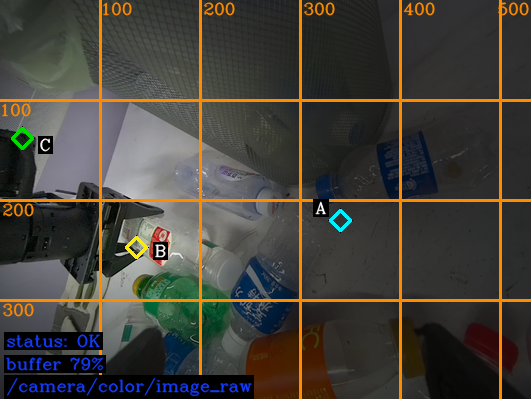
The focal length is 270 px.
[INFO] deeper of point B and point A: Point B
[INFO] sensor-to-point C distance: 27.9cm
